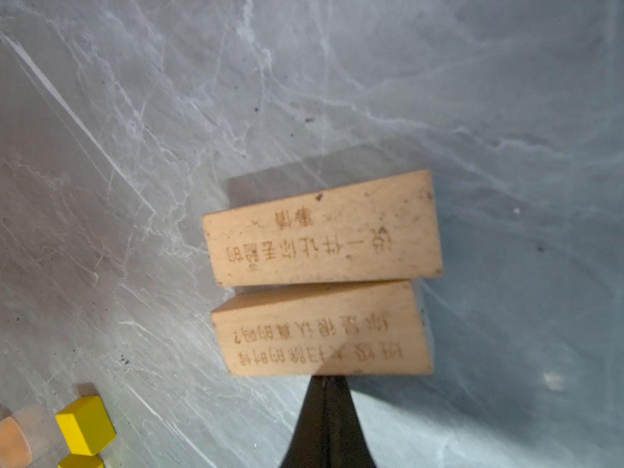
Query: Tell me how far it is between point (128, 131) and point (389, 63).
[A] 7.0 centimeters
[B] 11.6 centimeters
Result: B
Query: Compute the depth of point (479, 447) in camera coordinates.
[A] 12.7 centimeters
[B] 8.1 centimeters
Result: B
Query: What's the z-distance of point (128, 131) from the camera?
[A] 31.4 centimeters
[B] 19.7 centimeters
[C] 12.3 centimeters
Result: C
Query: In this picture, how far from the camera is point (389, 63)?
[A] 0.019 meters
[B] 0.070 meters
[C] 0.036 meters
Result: B
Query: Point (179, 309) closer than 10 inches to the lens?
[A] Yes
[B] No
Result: A
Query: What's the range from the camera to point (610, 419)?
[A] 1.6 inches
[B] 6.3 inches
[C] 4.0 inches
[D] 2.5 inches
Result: D
